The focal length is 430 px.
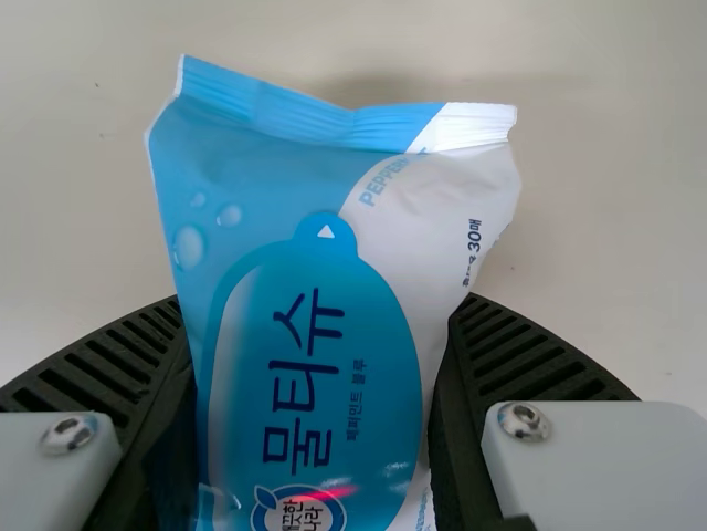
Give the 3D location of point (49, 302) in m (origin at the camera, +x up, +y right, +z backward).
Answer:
(-0.016, -0.109, -0.153)

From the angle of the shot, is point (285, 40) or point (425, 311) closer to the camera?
point (425, 311)

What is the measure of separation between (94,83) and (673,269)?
215mm

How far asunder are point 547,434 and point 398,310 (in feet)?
0.117

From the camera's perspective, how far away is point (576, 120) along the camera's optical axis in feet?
0.487

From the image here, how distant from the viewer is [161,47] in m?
0.157

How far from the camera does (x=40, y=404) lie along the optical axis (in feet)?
0.245

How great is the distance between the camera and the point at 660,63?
14.8 centimetres

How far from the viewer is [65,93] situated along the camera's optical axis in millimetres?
158

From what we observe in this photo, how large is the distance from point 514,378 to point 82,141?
0.163 meters

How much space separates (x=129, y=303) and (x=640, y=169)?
7.23 inches

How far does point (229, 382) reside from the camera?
3.37 inches

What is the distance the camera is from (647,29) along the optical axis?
5.88 inches

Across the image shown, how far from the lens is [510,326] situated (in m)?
0.097

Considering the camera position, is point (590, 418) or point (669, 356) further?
point (669, 356)

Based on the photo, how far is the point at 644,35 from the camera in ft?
0.490

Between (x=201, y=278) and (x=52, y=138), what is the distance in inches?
4.63

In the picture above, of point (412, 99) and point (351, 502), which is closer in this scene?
point (351, 502)

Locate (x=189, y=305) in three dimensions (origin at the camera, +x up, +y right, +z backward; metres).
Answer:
(-0.009, -0.033, -0.086)

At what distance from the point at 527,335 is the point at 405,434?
3.4 cm

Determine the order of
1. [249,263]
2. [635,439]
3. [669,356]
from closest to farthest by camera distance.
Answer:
[635,439], [249,263], [669,356]

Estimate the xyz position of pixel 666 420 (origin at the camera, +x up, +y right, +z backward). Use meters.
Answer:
(-0.024, 0.047, -0.064)

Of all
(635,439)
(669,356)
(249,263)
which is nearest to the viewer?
(635,439)
